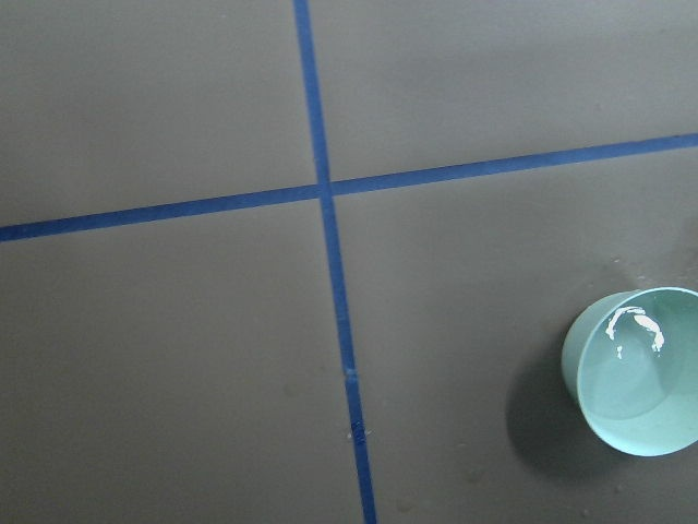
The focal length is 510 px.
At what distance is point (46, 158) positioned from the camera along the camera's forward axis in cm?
33.4

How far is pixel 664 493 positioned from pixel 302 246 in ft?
1.146

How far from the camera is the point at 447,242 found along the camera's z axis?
36.6cm

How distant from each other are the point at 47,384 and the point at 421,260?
274 millimetres

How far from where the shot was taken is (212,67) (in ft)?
1.111

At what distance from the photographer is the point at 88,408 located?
0.352 m

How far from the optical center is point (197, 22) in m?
0.335

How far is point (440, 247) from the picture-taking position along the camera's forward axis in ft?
1.201

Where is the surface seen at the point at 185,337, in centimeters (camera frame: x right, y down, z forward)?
(-11.4, 5.1, 35.4)

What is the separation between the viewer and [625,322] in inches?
15.00

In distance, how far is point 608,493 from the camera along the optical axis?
399mm

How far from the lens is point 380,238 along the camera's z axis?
1.185 ft

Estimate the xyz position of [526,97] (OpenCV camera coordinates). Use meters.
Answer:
(0.126, -0.119, 0.361)

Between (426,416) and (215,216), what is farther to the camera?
(426,416)

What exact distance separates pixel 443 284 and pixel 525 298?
0.207ft

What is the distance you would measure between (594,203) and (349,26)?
0.713 ft

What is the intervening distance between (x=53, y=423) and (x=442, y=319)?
11.11 inches

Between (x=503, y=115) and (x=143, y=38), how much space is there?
25.0 centimetres

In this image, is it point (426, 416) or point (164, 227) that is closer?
point (164, 227)

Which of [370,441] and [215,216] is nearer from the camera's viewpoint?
[215,216]

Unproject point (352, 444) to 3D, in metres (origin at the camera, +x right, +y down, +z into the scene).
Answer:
(0.002, 0.132, 0.374)
